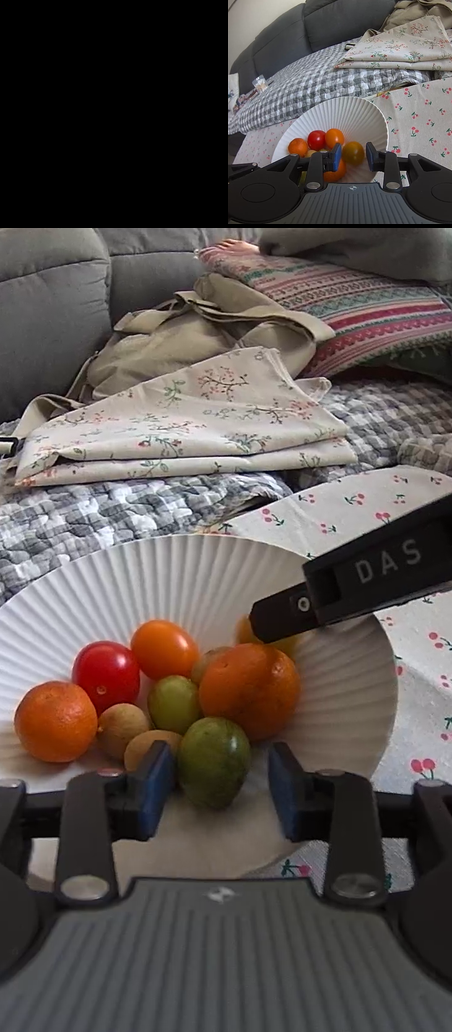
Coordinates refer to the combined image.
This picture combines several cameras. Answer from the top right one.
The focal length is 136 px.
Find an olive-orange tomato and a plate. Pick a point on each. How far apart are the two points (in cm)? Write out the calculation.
Olive-orange tomato: pixel (353, 152), depth ≈ 16.6 cm
Plate: pixel (342, 113), depth ≈ 24.8 cm
Difference across the image ≈ 5.4 cm
Depth difference = 24.8 − 16.6 = 8.2 cm
Straight-line distance = √(difference across the image² + depth difference²) = √(5.4² + 8.2²) = 9.8 cm
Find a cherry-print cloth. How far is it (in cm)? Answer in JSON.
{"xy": [444, 125], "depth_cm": 16.9}
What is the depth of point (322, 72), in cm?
37.5
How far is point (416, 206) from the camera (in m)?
0.040
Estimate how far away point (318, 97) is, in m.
0.327
